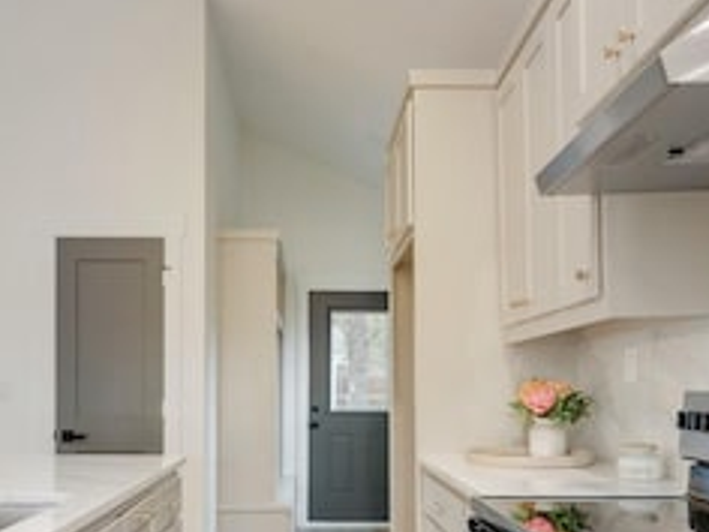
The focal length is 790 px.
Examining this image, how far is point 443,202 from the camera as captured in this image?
3.15 metres

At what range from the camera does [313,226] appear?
6942mm

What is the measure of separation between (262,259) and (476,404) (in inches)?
101

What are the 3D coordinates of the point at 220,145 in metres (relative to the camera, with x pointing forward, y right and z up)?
(5.57, -0.95, 0.79)

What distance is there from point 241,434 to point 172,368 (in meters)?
0.93

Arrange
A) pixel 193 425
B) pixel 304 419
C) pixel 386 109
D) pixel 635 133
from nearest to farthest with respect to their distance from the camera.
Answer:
1. pixel 635 133
2. pixel 193 425
3. pixel 386 109
4. pixel 304 419

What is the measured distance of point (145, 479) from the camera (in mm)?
2227

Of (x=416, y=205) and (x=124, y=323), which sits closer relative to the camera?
(x=416, y=205)

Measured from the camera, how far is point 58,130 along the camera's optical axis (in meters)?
4.49

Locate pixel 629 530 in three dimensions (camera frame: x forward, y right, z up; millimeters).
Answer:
(1488, 522, -514)

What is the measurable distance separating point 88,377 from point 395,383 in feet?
5.67

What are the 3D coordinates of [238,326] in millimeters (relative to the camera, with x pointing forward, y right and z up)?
(5191, -784, -429)

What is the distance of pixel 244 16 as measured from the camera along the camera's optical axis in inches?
195

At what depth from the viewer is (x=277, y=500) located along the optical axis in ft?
16.3

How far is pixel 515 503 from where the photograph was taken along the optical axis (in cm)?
178

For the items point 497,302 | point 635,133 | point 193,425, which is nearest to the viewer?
point 635,133

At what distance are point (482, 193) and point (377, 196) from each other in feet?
12.9

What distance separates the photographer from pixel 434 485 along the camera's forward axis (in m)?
2.70

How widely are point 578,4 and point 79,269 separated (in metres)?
3.19

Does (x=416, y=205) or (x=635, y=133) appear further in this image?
(x=416, y=205)

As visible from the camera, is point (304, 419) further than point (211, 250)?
Yes

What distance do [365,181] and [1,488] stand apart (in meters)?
5.34

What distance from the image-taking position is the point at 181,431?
426 cm
